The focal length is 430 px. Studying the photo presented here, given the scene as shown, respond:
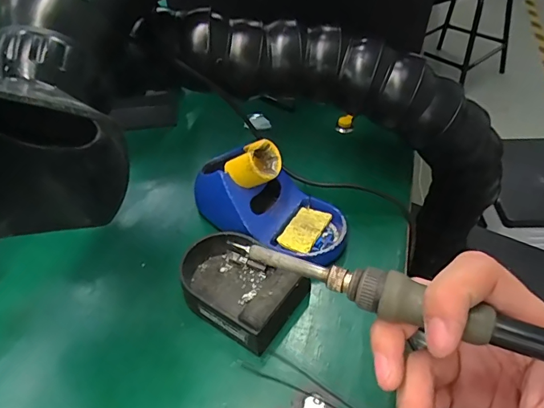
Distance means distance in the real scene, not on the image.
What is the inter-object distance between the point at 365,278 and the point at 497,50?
2.692m

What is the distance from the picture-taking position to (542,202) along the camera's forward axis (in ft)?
2.805

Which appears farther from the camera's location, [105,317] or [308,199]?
[308,199]

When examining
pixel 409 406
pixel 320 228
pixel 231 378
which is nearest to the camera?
pixel 409 406

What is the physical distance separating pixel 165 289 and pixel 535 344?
28.9cm

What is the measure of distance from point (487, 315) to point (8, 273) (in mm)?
408

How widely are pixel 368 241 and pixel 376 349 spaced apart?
0.230m

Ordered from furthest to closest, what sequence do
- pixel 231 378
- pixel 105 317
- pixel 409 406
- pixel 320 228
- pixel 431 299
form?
pixel 320 228
pixel 105 317
pixel 231 378
pixel 409 406
pixel 431 299

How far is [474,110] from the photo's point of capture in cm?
43.8

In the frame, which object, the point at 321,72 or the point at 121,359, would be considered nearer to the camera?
the point at 121,359

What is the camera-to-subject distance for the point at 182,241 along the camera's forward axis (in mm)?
417

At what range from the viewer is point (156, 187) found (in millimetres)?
479

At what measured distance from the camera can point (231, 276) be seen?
38.4 cm

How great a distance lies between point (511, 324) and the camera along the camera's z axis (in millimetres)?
176

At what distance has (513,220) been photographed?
83.1 centimetres

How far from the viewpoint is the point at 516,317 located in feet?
0.587

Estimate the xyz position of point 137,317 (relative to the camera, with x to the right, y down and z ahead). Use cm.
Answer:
(-11.3, 9.6, 36.1)

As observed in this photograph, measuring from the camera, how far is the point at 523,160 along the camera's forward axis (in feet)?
3.104

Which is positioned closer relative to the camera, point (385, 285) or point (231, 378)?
point (385, 285)

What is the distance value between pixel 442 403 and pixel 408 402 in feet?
0.122

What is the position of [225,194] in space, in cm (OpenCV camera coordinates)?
(-4.2, -0.9, 38.9)

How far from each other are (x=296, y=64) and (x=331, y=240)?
169mm

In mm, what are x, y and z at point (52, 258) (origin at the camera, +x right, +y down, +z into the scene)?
(-209, 52, 409)
